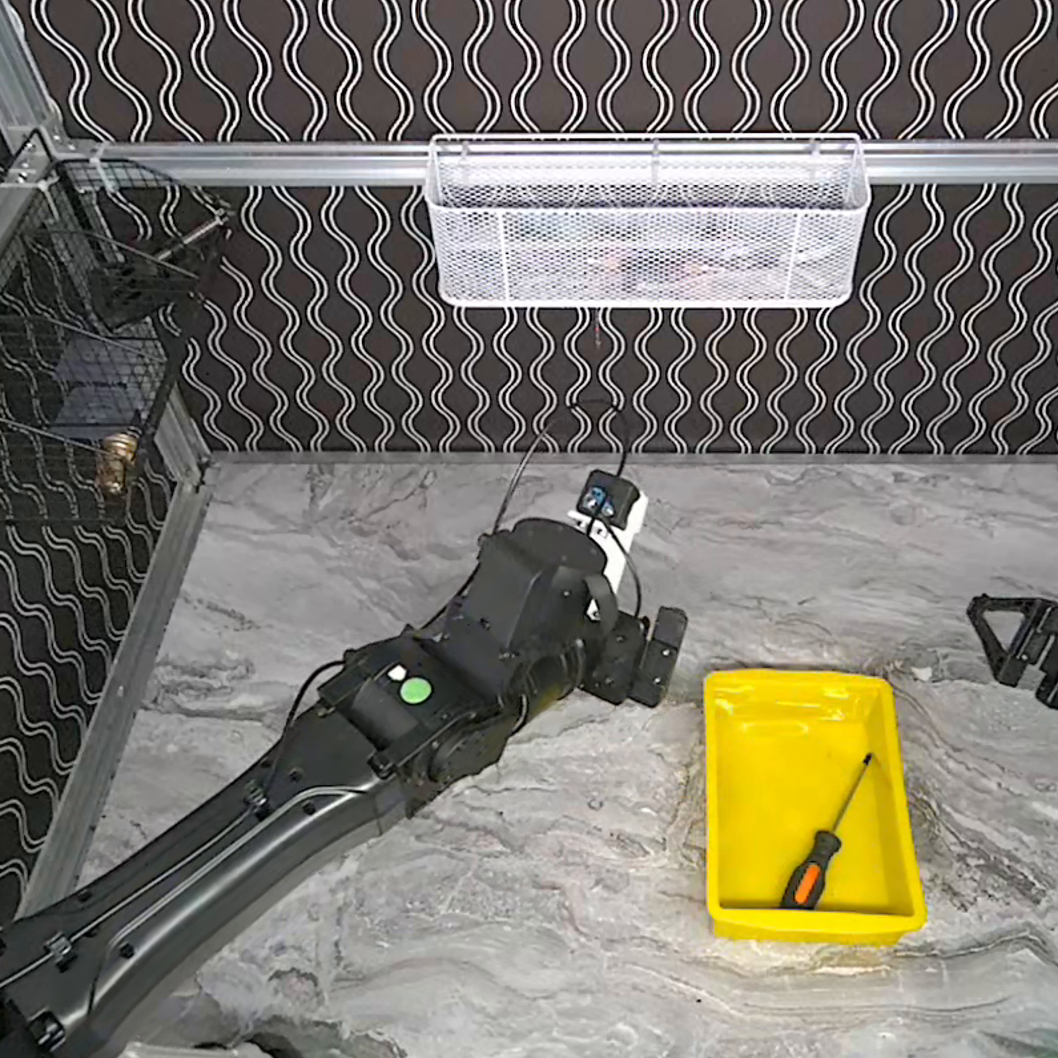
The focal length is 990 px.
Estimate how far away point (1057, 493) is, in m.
1.198
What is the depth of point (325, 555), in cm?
113.3
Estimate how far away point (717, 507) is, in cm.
119.1
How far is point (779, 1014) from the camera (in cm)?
83.2
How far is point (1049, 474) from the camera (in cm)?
121.8
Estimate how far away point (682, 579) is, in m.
1.120
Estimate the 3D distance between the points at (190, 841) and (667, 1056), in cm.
50.9
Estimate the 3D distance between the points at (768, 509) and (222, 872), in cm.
85.2
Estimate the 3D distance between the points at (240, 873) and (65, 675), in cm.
68.1
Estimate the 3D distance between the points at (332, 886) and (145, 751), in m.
0.254
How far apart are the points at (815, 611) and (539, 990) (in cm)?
48.4
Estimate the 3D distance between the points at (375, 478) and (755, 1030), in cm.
74.7
